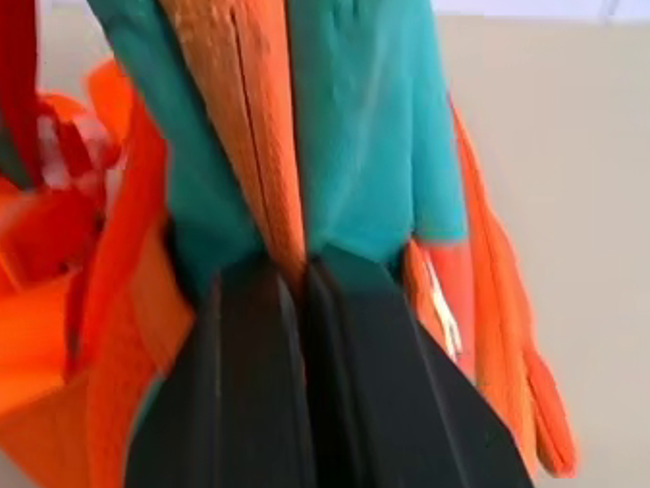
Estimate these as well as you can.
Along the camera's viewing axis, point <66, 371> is 161 millimetres out.
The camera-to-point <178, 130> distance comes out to 81 millimetres.
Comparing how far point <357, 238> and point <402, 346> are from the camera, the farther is point <357, 238>.
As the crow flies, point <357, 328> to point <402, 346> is 4 millimetres.
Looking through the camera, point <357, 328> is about 71 millimetres away.
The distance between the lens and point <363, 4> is 79 millimetres.
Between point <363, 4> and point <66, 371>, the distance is 115 millimetres.
